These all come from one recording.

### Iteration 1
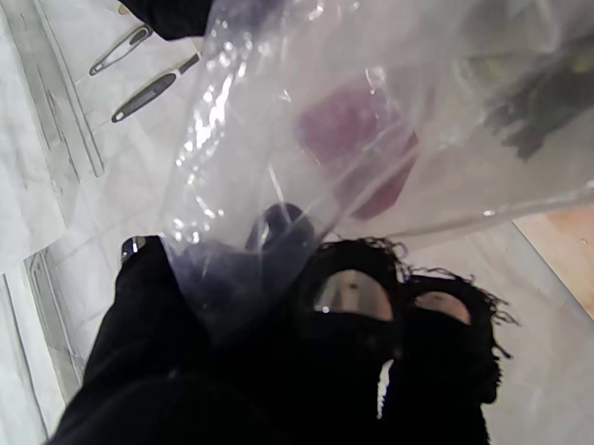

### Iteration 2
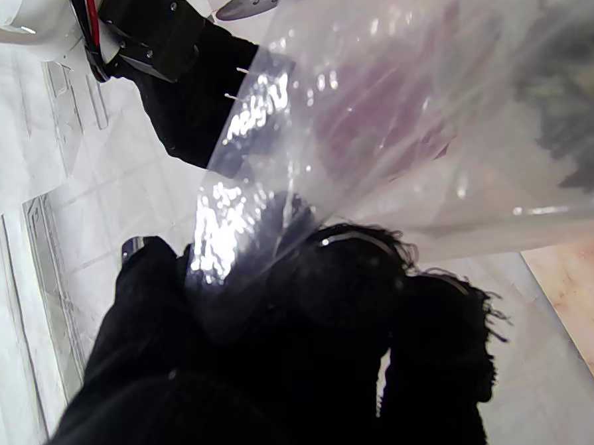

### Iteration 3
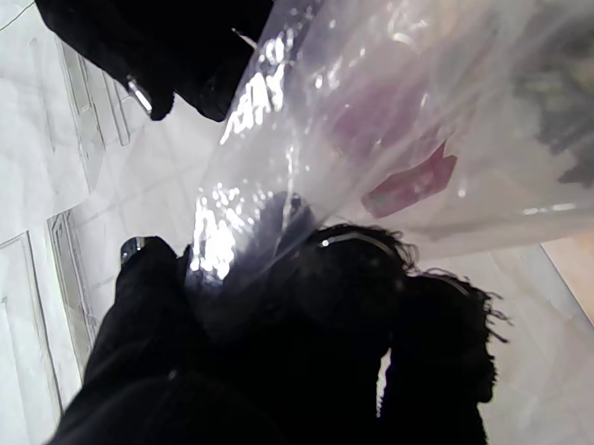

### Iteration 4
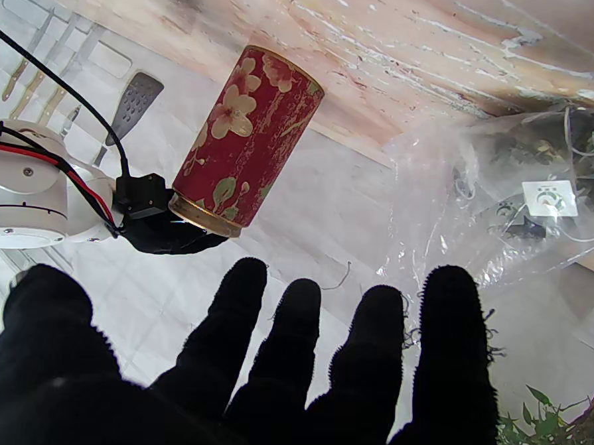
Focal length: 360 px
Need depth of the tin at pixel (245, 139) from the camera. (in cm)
roughly 33.5 cm
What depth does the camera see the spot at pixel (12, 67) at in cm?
roughly 77.7 cm
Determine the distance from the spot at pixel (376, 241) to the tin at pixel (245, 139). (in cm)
roughly 33.0 cm
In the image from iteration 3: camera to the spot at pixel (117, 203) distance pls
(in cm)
roughly 58.0 cm
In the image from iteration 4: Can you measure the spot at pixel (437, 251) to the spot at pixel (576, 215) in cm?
roughly 6.8 cm
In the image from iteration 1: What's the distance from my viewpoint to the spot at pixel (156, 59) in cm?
roughly 60.2 cm
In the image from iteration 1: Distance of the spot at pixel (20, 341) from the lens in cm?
roughly 53.5 cm
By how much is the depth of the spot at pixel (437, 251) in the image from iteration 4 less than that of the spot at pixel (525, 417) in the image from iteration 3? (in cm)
22.5 cm
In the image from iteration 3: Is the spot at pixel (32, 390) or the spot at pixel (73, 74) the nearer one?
the spot at pixel (32, 390)
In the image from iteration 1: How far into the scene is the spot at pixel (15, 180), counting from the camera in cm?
roughly 59.6 cm
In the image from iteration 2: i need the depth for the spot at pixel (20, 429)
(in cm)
roughly 51.2 cm
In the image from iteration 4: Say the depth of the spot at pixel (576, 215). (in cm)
roughly 18.9 cm
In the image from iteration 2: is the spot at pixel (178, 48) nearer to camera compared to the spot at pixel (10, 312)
yep
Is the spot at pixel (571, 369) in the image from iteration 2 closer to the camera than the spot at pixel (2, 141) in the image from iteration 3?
yep
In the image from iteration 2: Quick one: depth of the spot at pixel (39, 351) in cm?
roughly 53.2 cm
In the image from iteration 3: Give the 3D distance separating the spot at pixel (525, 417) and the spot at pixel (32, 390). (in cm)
roughly 70.7 cm
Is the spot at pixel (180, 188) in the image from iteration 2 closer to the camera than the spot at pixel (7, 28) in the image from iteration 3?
yep
